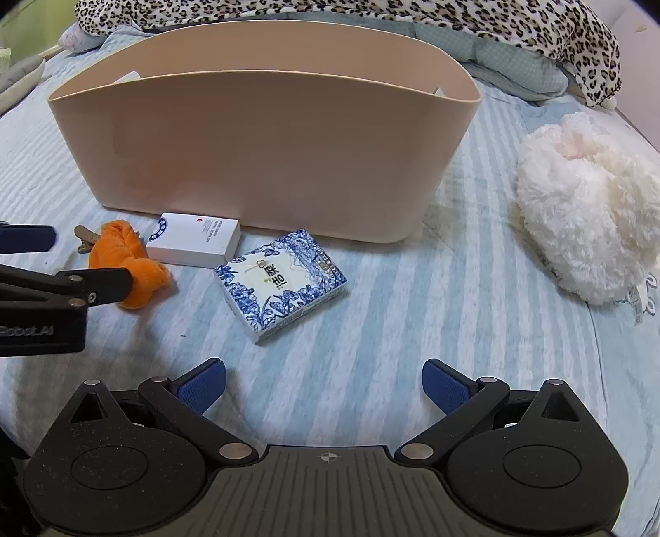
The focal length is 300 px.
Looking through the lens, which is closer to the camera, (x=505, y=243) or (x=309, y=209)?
(x=309, y=209)

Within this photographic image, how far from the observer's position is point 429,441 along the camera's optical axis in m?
0.06

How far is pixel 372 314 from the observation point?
0.601ft

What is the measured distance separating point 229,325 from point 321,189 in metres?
0.09

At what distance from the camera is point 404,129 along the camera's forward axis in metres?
0.12

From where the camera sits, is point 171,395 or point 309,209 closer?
point 171,395

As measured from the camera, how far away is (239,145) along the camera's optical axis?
0.455 feet

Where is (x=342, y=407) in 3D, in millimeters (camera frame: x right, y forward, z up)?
(8, 154, -62)

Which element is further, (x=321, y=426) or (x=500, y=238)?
(x=500, y=238)

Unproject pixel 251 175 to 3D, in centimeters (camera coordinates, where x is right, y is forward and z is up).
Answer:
(-4.2, 15.7, 6.3)

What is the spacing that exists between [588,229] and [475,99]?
142mm

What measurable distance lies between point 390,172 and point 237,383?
0.446 ft

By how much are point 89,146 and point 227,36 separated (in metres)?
0.19

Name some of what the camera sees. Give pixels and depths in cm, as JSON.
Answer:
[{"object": "blue-patterned pack", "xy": [280, 284], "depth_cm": 16.4}, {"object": "white box", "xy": [193, 244], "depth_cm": 17.6}, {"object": "white fluffy toy", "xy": [585, 206], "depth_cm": 16.9}]

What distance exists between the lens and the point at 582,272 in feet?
0.61

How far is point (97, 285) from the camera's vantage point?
115 mm

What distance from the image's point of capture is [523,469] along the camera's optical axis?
45 millimetres

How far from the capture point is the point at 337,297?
0.612 feet
